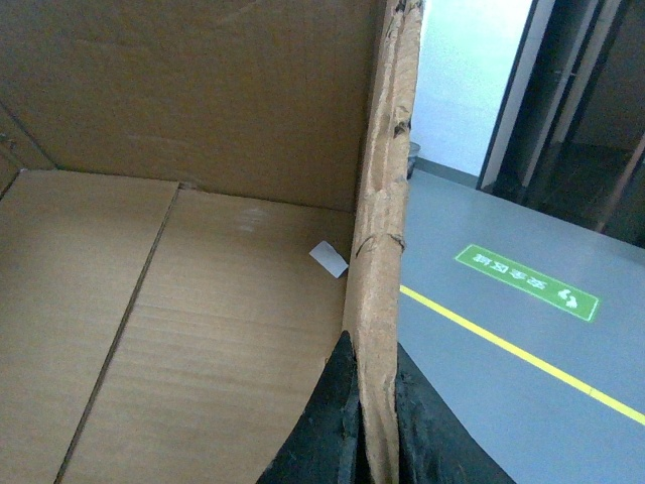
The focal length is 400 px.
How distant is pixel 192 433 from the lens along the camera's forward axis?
0.236 metres

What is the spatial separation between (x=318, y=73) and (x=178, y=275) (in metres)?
0.169

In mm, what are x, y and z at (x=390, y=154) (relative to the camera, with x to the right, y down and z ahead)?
(15, -24, 101)

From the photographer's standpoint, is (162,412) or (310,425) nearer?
(310,425)

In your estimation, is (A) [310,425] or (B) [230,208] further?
(B) [230,208]

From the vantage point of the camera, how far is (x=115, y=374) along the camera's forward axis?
0.829 ft

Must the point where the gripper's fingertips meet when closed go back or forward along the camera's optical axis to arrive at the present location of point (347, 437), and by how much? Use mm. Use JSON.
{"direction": "back", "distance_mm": 37}

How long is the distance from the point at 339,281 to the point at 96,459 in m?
0.179

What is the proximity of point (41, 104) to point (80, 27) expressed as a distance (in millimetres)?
86

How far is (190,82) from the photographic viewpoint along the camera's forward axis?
236 mm

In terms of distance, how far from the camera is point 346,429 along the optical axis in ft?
0.214

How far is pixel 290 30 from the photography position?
0.200 m

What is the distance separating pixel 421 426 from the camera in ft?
0.216

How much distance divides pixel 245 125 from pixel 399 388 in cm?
22.4

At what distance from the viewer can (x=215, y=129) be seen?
26.7 cm

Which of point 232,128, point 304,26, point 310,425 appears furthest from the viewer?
point 232,128

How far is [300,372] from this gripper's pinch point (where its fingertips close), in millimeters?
165

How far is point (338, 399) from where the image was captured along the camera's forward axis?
7.1cm

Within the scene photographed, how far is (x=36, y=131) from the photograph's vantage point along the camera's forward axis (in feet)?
0.983

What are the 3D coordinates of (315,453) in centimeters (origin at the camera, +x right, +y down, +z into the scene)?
(-0.2, 3.1, 6.2)

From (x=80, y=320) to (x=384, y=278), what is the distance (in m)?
0.260

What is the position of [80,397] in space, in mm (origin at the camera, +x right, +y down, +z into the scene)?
(-150, 89, 243)

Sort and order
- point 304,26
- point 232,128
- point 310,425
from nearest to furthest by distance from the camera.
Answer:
1. point 310,425
2. point 304,26
3. point 232,128

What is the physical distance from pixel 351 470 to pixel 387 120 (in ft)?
0.272

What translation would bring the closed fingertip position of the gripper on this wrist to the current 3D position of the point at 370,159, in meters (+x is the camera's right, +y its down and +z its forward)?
(0.002, -0.047, 0.006)

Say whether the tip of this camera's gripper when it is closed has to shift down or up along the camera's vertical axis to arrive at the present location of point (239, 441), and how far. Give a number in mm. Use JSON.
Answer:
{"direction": "down", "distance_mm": 88}

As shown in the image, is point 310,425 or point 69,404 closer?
point 310,425
